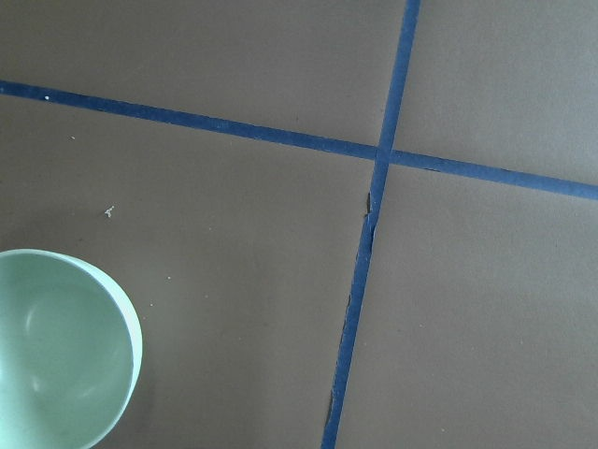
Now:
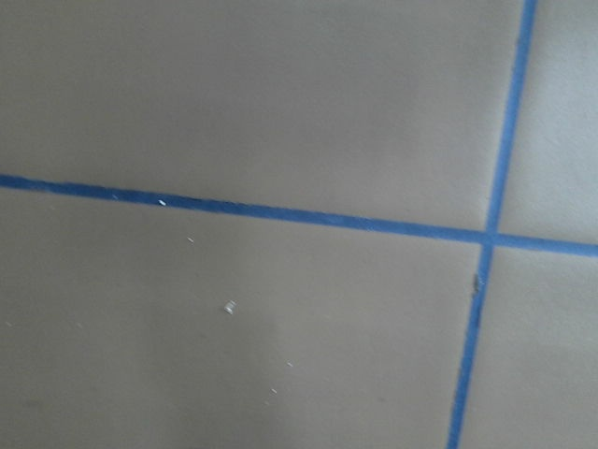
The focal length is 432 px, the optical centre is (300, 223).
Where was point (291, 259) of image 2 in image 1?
[173, 164]
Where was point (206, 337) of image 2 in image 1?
[82, 240]
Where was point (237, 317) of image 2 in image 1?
[117, 223]
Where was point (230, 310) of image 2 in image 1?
[110, 214]
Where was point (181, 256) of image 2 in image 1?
[62, 154]
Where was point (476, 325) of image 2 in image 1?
[367, 248]
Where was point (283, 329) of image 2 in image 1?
[162, 238]
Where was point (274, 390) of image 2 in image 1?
[149, 302]
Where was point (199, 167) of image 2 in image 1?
[86, 64]
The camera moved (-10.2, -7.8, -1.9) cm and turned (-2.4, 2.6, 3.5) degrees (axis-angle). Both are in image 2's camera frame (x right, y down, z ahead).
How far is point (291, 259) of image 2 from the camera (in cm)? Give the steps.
Same point in image 1: (173, 164)
Lens distortion: small
Without the rotation = (173, 164) rotated by (2.4, -2.6, -3.5) degrees = (147, 153)
Disparity in x = 147 − 291 = -144 px
Pixels from centre = 147 − 300 = -153 px
Depth = (focal length × move right − pixels from centre × move ahead) / disparity = (432 × (-10.2) − (-153) × (-1.9)) / (-144) = (-4406.4 − 290.7) / (-144) = -4697.1 / (-144) = 32.6 cm
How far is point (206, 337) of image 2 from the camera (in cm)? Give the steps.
Same point in image 1: (82, 240)
Lens distortion: small
Without the rotation = (82, 240) rotated by (2.4, -2.6, -3.5) degrees = (58, 236)
Disparity in x = 58 − 206 = -148 px
Pixels from centre = 58 − 300 = -242 px
Depth = (focal length × move right − pixels from centre × move ahead) / disparity = (432 × (-10.2) − (-242) × (-1.9)) / (-148) = (-4406.4 − 459.8) / (-148) = -4866.2 / (-148) = 32.9 cm
